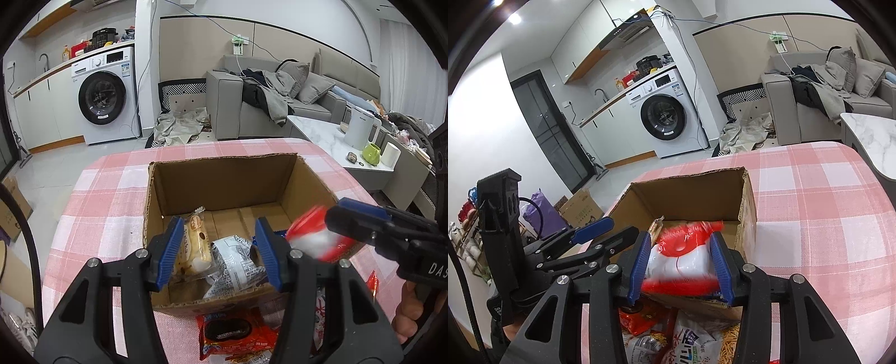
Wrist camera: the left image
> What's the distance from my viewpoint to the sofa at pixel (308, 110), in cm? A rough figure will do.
136
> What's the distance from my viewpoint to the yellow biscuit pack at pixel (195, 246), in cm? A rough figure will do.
16
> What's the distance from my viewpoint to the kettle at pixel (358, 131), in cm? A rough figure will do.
71
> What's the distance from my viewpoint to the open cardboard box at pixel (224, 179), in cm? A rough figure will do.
23
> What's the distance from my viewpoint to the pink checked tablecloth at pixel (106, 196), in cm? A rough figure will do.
29
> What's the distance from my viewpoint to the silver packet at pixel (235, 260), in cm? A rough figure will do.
15
